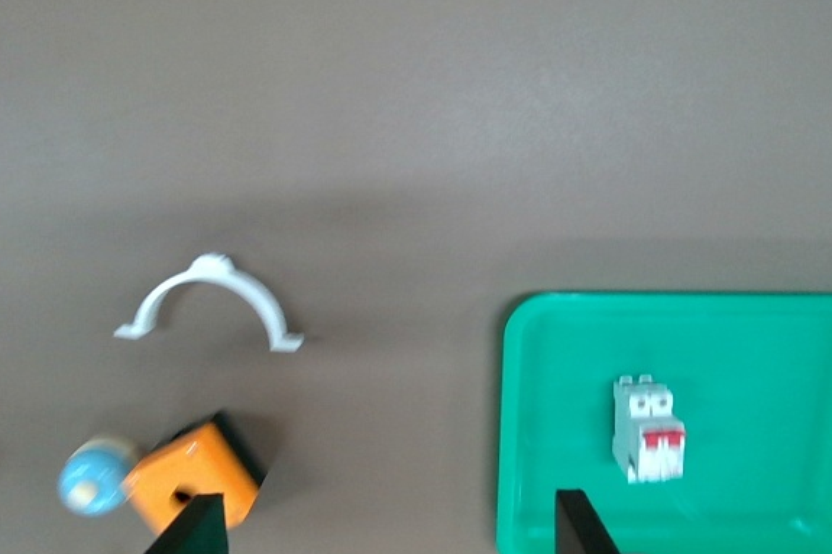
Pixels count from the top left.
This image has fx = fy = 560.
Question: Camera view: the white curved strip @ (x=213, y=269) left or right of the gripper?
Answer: left

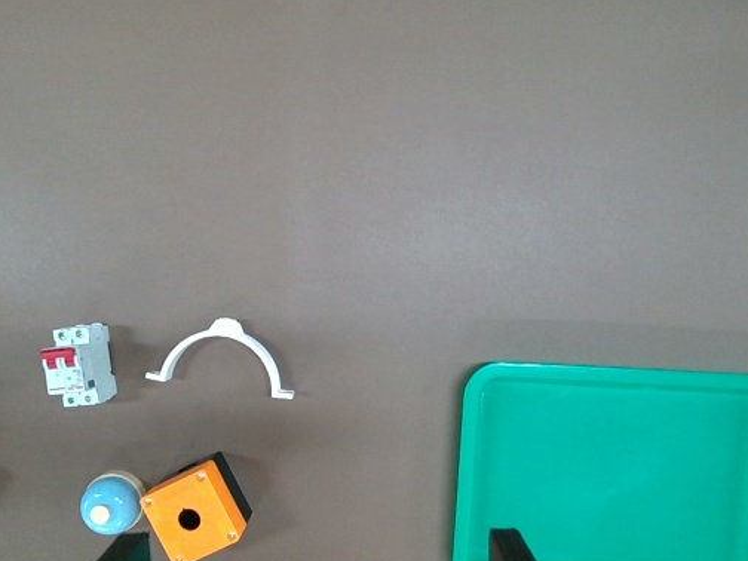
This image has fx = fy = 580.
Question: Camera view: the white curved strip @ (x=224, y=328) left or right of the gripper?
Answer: left

